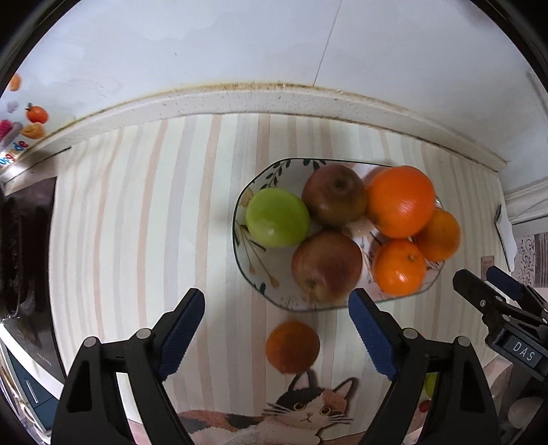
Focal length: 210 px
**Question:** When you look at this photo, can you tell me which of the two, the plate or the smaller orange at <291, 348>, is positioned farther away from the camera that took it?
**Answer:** The plate

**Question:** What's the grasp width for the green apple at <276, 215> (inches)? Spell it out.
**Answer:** Two inches

